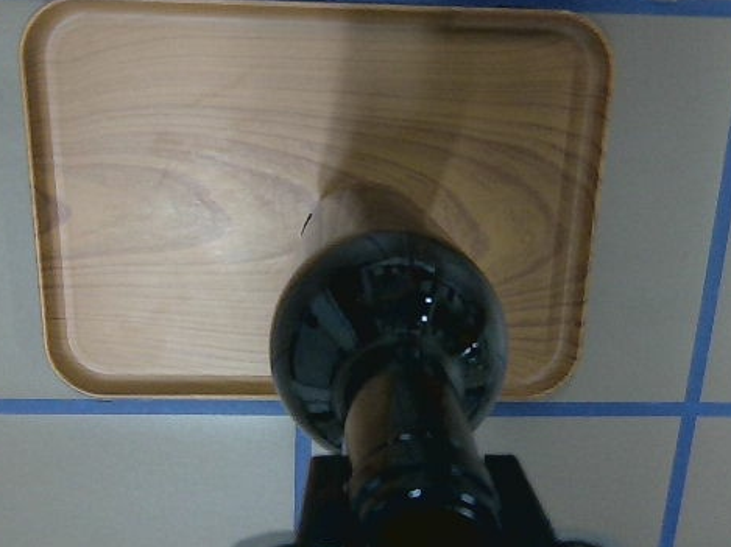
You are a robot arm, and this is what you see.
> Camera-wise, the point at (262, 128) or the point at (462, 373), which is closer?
point at (462, 373)
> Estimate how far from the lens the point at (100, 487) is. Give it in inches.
17.8
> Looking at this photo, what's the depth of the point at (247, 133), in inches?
15.2
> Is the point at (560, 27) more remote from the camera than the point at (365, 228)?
Yes.
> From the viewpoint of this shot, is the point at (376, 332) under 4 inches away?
No.
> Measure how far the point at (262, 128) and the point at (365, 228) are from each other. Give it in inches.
6.9
